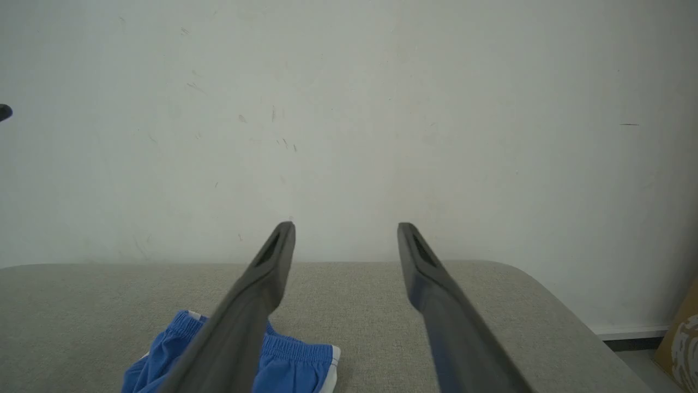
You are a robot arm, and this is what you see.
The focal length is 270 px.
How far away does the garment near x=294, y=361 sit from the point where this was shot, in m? ~0.240 meters
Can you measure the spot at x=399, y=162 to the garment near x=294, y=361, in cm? ~39.4 centimeters
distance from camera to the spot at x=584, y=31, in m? ~0.445 meters
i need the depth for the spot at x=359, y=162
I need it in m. ~0.536 meters
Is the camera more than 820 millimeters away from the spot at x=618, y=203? No
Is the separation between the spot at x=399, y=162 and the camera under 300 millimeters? No
